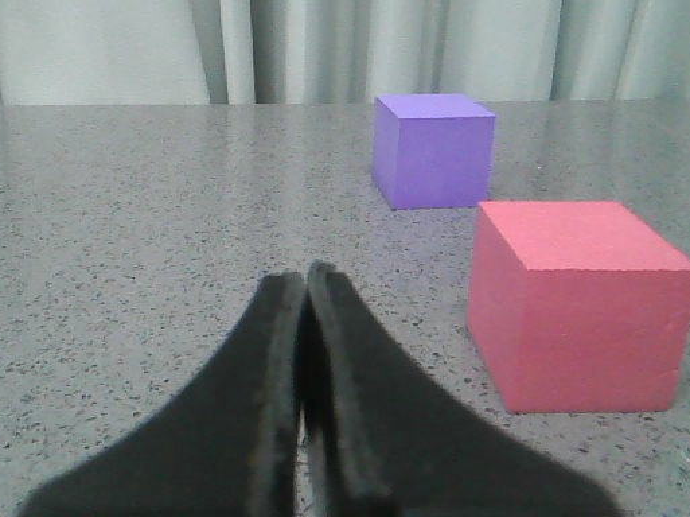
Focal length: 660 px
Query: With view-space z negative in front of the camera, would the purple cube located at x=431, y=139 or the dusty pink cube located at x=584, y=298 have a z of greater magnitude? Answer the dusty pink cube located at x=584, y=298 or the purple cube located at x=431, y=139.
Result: the purple cube
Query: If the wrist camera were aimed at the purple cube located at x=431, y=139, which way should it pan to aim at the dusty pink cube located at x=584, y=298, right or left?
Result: right
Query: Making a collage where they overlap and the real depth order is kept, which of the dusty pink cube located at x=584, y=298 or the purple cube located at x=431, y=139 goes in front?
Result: the dusty pink cube
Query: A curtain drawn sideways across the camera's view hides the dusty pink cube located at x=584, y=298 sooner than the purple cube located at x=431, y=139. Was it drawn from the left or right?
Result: right
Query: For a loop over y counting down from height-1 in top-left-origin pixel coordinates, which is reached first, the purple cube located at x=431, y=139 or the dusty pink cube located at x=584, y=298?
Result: the dusty pink cube
